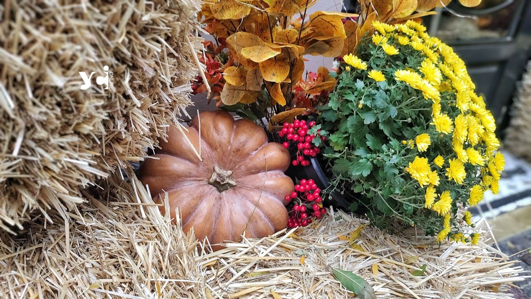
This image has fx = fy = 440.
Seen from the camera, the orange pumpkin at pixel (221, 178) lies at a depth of 0.920 m.
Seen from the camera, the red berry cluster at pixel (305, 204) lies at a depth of 0.986 m.
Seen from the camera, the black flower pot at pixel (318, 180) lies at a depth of 0.976 m.
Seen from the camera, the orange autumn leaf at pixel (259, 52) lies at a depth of 0.845 m.
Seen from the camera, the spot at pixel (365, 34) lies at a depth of 0.965 m.
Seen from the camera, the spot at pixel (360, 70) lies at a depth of 0.910 m.
